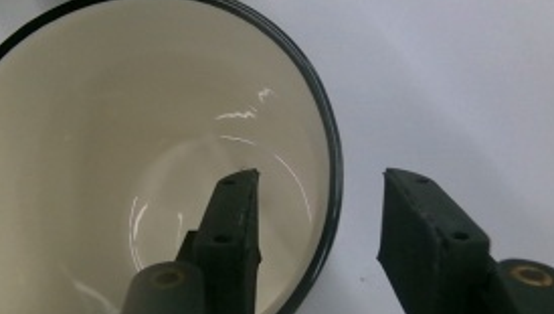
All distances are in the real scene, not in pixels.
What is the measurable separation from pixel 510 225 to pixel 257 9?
148 mm

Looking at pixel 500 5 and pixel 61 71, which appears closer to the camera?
pixel 61 71

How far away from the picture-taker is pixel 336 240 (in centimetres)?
17.7

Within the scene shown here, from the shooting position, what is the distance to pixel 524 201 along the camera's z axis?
17.3cm

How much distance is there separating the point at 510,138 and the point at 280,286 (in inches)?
4.45

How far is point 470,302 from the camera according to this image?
75 millimetres

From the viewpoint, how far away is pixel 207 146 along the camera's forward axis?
0.181 m

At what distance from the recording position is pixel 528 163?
6.98 inches

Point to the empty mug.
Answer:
[108, 138]

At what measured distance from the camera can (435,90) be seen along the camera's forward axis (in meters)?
0.192

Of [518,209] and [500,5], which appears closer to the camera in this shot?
[518,209]

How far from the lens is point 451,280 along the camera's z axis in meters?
0.074

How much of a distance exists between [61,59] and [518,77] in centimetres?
17.8

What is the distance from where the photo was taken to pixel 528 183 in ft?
0.574

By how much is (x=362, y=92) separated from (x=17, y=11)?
182 mm

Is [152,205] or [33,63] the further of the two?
[152,205]

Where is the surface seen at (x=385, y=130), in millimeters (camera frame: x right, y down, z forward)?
(46, -11, 189)

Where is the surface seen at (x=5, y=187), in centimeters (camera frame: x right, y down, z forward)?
(-8.5, 1.0, 13.7)
